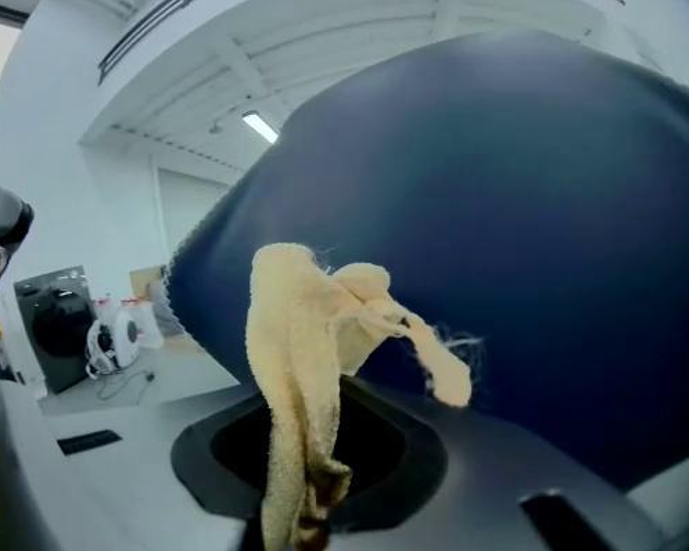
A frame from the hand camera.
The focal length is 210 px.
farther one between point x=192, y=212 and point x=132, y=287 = point x=192, y=212
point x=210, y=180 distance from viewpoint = 3.5 m
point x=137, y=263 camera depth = 2.0 m
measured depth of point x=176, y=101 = 1.5 m
